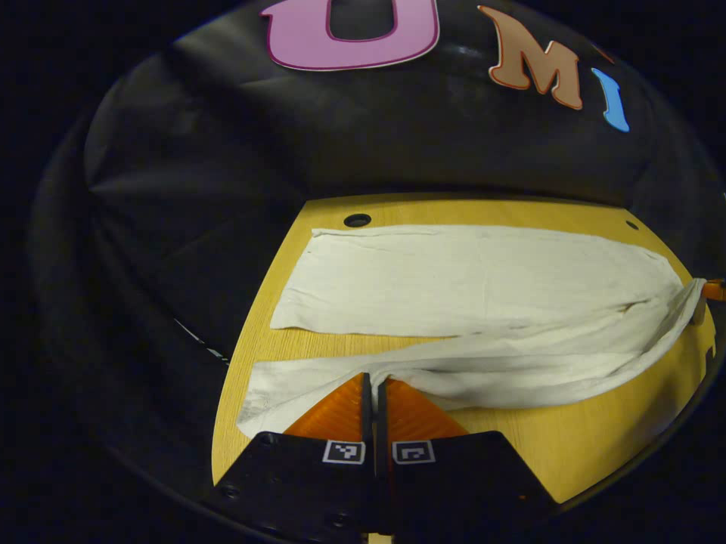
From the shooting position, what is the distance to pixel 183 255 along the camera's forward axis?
1.455 feet

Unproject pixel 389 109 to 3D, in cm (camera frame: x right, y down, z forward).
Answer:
(3.9, -30.4, 31.4)

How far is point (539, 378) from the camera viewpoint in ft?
0.536

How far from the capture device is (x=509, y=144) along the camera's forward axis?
349mm

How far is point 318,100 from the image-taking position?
29.5 centimetres

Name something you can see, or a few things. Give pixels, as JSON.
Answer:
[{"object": "yellow wooden table", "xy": [575, 445]}]

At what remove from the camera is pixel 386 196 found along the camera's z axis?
530mm

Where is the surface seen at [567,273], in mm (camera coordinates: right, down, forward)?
(337, 1, 295)

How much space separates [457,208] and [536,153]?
0.789 feet

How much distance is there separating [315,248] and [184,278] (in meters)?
0.357

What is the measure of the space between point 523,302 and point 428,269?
0.155m

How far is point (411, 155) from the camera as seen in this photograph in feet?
1.311

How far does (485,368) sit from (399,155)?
1.359ft

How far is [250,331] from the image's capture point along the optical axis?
1.061ft

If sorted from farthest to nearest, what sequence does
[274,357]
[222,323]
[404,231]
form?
[222,323] → [404,231] → [274,357]

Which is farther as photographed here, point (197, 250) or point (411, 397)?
point (197, 250)

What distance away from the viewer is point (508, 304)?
0.281 m

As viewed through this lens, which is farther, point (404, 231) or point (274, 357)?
point (404, 231)
